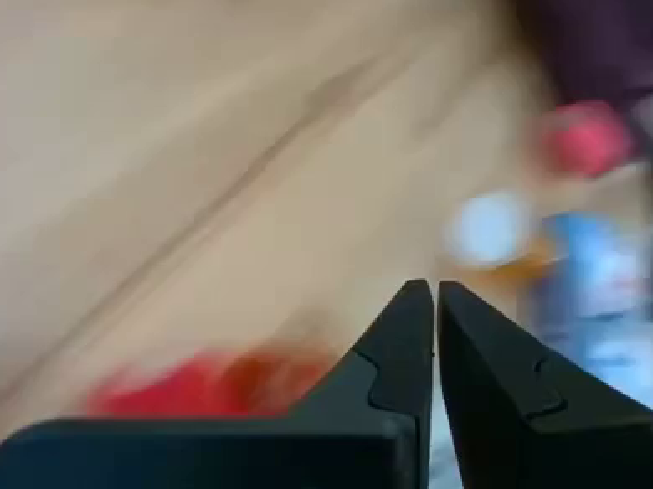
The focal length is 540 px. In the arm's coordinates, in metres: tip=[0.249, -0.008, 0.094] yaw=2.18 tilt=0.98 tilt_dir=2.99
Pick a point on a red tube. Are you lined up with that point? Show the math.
Red tube: pixel (208, 386)
Spot straight below the gripper: (188, 332)
Gap right in the image ≈ 0.009 m
Gap up in the image ≈ -0.017 m
Image right, in the arm's axes = (cos(yaw), sin(yaw)) = (cos(2.18), sin(2.18)) = (-0.572, 0.820)
Image up, in the arm's axes = (-sin(yaw), cos(yaw)) = (-0.820, -0.572)
Move = gap right × image right + gap up × image up = 0.009 × (-0.572, 0.820) + (-0.017) × (-0.820, -0.572) = (0.009, 0.017) m
New position = tip + move = (0.249, -0.008) + (0.009, 0.017) = (0.258, 0.009) m
Length of the move = √(0.009² + 0.017²) = 0.019 m
Lined up (within 0.02 m)? 0.019 < 0.02, so yes
